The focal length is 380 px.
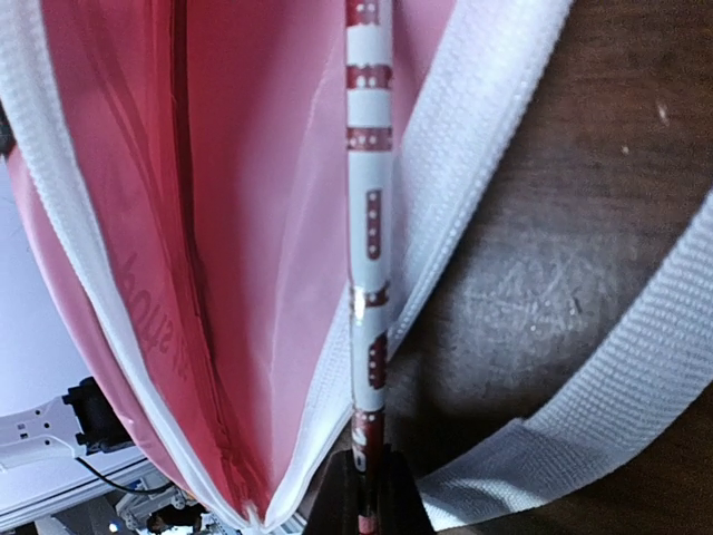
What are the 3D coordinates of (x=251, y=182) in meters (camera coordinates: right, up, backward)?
(-0.030, 0.023, -0.100)

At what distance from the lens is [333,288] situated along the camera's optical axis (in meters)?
0.089

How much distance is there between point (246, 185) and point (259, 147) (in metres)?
0.013

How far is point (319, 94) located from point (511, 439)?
0.079m

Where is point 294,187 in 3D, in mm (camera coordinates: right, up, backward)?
(-16, 18, -88)

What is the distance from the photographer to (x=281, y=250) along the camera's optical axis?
100 millimetres

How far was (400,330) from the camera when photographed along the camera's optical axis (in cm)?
7.5

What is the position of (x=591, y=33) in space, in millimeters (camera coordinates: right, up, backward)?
(28, 28, -34)

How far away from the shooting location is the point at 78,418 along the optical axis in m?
0.309

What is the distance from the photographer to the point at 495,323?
2.34 inches

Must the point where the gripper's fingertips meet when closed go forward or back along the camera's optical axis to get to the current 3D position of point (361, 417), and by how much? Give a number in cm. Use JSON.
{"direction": "back", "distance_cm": 1.9}

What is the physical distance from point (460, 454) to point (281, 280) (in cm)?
6.5

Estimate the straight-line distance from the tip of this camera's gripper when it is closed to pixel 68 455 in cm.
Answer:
39.6

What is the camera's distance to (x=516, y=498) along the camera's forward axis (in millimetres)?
65

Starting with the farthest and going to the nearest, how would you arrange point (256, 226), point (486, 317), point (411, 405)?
point (256, 226) → point (411, 405) → point (486, 317)

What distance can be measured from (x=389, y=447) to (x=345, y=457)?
1.1cm

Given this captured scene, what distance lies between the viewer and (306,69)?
0.240ft

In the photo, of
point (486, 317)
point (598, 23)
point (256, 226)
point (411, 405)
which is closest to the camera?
point (598, 23)

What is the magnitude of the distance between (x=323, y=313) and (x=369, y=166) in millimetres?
50

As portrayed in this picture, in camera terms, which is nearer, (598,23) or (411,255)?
(598,23)

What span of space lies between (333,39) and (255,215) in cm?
5.4

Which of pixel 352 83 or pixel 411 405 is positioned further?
pixel 411 405

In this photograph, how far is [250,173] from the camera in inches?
3.89

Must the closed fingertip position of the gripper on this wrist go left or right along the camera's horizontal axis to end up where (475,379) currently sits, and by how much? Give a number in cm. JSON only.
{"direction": "right", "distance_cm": 1.9}

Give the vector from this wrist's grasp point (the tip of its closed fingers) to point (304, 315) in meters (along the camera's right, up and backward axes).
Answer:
(-0.017, 0.041, -0.010)

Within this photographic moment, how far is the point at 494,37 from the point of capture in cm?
4.3

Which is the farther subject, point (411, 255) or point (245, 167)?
point (245, 167)
